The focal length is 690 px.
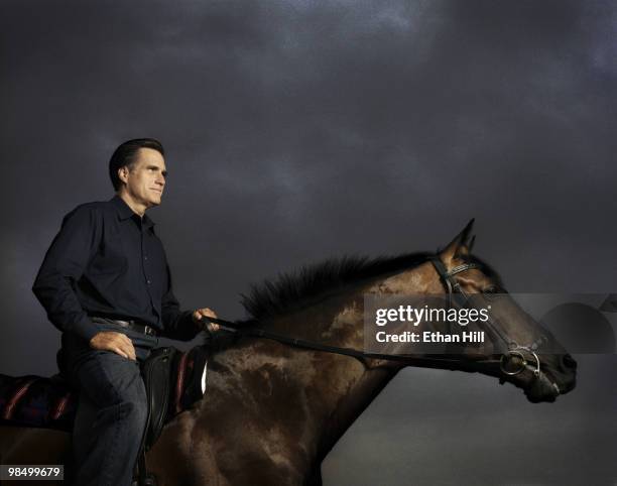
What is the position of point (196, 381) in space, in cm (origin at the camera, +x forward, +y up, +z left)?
(562, -113, 92)

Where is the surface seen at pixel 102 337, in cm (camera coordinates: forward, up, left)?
(523, -72, 156)

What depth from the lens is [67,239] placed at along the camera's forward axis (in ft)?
17.8

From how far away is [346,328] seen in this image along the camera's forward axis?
19.8 feet

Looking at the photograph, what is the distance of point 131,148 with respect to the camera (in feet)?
19.9

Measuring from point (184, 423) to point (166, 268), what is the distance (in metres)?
1.54

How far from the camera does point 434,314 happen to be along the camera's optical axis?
604 centimetres

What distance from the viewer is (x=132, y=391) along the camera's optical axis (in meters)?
5.25

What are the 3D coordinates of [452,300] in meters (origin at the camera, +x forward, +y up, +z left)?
(6.03, -0.51, -1.26)

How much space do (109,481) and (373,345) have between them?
2.39 m

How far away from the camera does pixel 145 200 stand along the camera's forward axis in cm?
599

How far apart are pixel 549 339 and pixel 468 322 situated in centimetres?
76

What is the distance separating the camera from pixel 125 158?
19.8ft

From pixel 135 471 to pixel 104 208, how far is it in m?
2.15

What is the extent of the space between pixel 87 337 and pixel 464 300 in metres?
3.15

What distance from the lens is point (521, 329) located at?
19.9ft

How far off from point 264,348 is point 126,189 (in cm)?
184

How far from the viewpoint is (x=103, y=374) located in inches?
206
